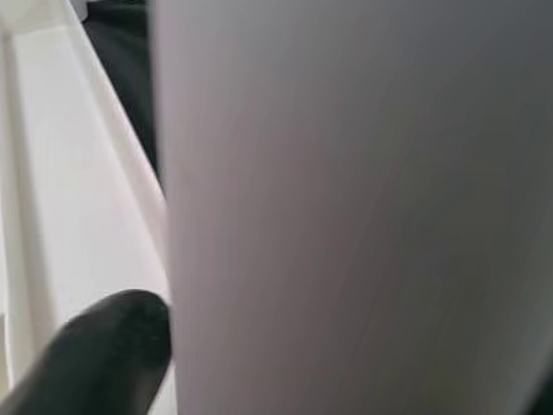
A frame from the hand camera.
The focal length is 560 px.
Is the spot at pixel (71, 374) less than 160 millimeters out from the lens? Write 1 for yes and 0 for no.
1

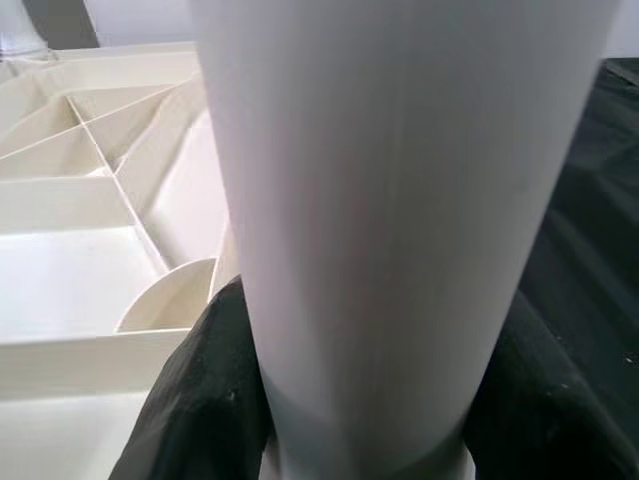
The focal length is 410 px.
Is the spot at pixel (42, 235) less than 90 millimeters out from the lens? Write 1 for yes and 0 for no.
0

